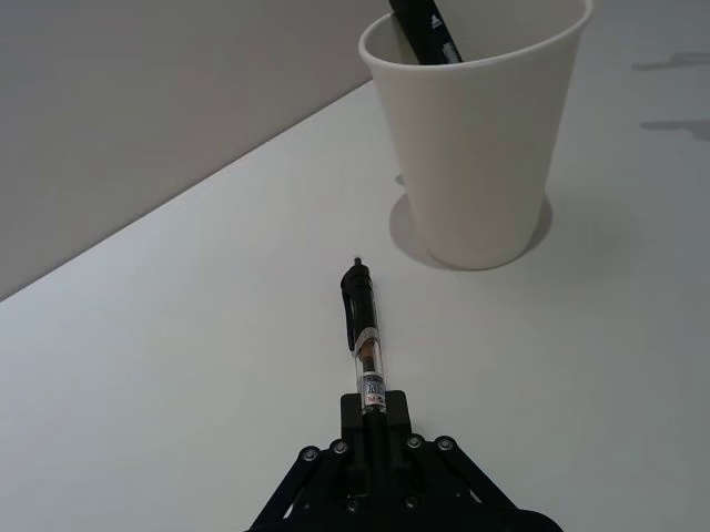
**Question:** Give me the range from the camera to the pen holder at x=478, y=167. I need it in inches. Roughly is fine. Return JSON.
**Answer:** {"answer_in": 7}

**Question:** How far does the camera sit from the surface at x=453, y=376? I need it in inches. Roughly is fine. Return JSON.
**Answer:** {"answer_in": 7}

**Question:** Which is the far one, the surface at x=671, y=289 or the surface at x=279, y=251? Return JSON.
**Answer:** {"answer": "surface at x=279, y=251"}

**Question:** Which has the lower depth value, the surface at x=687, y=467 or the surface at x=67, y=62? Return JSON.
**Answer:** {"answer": "surface at x=687, y=467"}

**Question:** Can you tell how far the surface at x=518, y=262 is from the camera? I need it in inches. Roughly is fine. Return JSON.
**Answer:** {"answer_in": 9}

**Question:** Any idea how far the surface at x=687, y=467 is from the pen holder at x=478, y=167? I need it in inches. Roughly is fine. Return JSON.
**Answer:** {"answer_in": 5}

